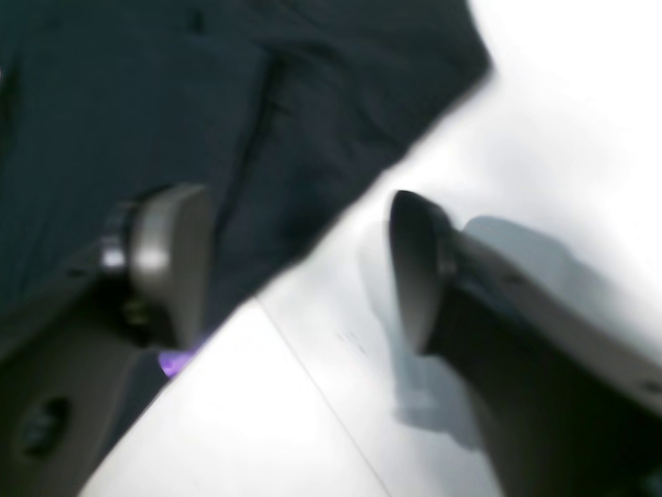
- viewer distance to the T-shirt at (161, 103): 25.8 cm.
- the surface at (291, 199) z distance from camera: 21.1 cm.
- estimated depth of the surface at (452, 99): 17.3 cm.
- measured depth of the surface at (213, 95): 23.2 cm.
